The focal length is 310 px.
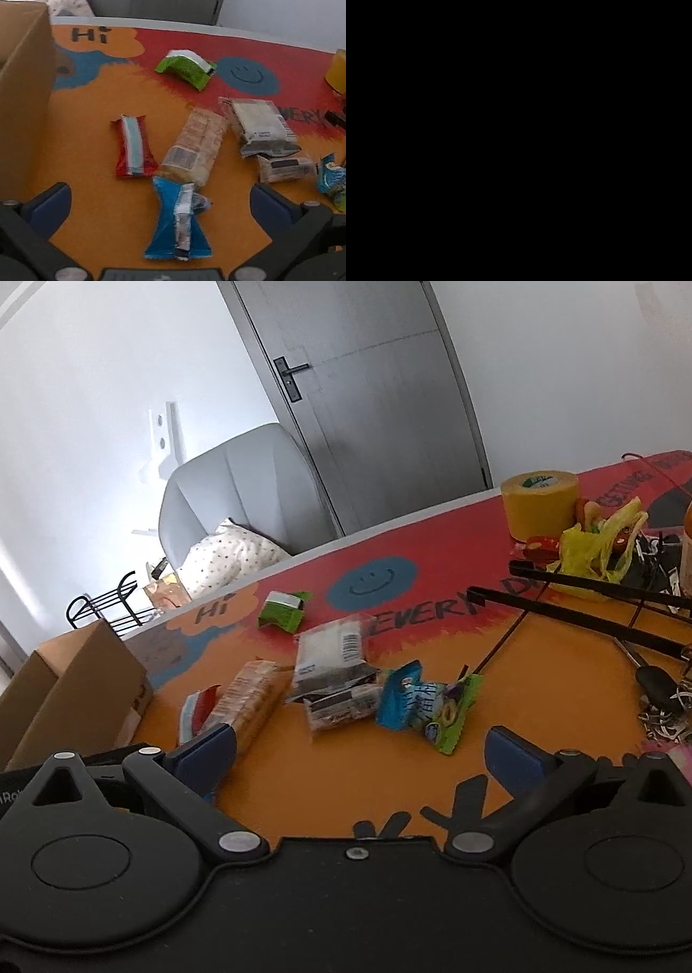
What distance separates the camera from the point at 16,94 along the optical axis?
0.176m

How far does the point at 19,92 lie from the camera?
0.594ft

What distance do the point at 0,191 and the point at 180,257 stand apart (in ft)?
0.410

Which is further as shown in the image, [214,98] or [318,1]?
[318,1]

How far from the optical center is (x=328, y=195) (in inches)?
10.82

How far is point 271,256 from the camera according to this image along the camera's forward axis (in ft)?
0.230

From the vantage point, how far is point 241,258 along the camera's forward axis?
0.723 feet

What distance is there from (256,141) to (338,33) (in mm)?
928

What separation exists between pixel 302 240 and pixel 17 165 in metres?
0.173

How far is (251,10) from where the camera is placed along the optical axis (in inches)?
61.47

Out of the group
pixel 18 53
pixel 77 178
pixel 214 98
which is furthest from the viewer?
pixel 214 98

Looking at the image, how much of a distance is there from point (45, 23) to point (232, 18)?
70.22 inches

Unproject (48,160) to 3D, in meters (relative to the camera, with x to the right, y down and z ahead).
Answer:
(-0.106, 0.019, 0.246)

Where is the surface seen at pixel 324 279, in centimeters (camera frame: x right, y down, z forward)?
(3.4, 3.2, 5.7)

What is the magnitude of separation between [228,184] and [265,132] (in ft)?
0.204

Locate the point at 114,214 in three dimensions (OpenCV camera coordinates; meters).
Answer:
(-0.044, 0.057, 0.226)

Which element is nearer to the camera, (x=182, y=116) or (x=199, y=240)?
(x=199, y=240)

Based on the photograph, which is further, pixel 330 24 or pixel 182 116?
pixel 330 24

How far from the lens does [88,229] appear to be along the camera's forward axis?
0.213m

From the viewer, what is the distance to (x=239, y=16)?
1.709 metres

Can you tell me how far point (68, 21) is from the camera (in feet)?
1.405

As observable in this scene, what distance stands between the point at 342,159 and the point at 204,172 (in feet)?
0.634

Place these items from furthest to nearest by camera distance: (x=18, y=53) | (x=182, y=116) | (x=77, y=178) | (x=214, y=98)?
(x=214, y=98), (x=182, y=116), (x=77, y=178), (x=18, y=53)
